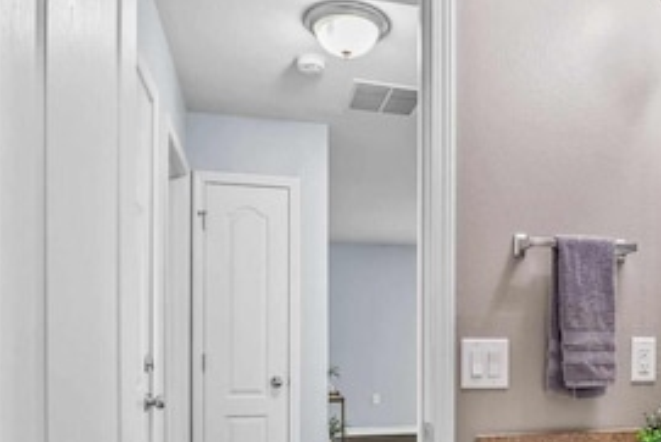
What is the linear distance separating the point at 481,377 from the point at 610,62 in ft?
3.19

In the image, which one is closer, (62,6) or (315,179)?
(62,6)

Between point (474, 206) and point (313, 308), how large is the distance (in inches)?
93.7

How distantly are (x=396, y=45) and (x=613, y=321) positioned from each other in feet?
5.91

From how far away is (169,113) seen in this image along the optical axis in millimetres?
3148

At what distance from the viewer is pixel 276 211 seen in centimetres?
402

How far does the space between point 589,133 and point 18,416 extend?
155cm

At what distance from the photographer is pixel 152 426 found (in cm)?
276

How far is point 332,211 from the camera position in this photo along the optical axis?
22.1 feet

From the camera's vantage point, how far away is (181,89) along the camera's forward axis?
12.3ft

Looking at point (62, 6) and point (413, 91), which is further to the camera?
point (413, 91)

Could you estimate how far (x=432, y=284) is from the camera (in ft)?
5.61

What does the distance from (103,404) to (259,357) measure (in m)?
2.64

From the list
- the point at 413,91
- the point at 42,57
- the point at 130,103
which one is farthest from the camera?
the point at 413,91

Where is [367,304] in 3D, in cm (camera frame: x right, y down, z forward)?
(53, 112, 867)

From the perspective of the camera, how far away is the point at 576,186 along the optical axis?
1.80 meters

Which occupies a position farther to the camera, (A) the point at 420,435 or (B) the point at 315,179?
(B) the point at 315,179

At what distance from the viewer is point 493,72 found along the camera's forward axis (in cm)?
183

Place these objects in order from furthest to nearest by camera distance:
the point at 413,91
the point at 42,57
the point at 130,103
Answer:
the point at 413,91
the point at 130,103
the point at 42,57

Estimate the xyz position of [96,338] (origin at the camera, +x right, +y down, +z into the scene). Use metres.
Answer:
(-0.40, 0.22, 1.25)

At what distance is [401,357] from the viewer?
8.66 metres

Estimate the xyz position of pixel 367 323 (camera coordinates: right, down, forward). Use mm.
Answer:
(523, 1376, 8650)

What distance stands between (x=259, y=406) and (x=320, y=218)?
1.18m
